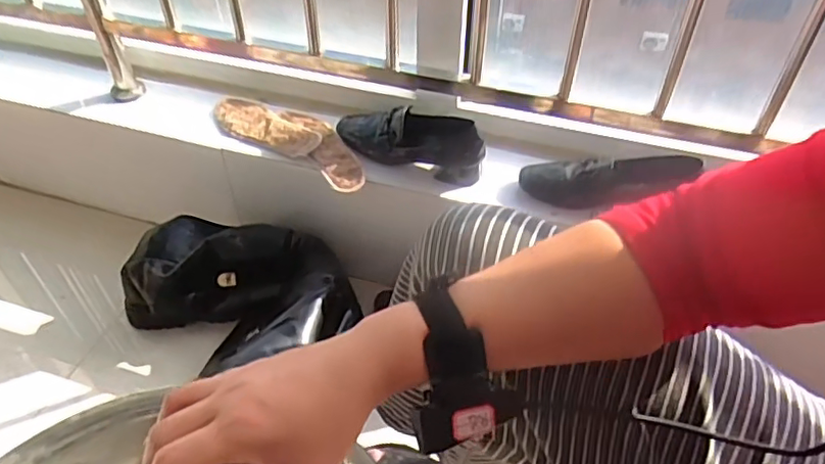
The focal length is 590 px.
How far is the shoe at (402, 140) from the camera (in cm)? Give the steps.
Opposite edges: (337, 122), (484, 158)
True size parallel to the image plane ≈ 24.1 cm
Size in the image = sqrt((484 - 337)^2 + (158 - 122)^2) = 151 px
Distance from the camera = focal length * true size / size in the image = 590 * 24.1 / 151 = 94.2 cm
